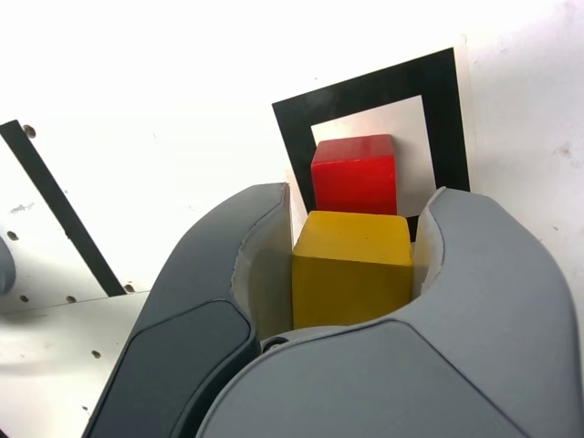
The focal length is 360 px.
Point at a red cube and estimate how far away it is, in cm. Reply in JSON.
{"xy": [355, 174], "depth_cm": 17.4}
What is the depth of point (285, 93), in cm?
20.0
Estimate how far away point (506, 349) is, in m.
0.06
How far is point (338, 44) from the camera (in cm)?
18.4
